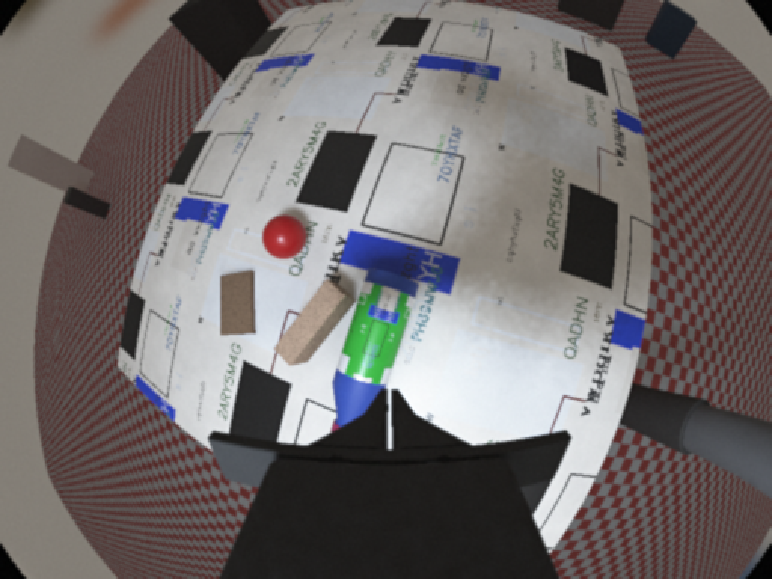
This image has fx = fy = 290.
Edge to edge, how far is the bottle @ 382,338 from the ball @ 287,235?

92 mm

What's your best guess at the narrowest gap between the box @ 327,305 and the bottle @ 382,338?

11 mm

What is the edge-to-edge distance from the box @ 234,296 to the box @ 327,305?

59 mm

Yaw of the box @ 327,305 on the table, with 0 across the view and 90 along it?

50 deg

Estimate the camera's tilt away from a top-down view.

13 deg

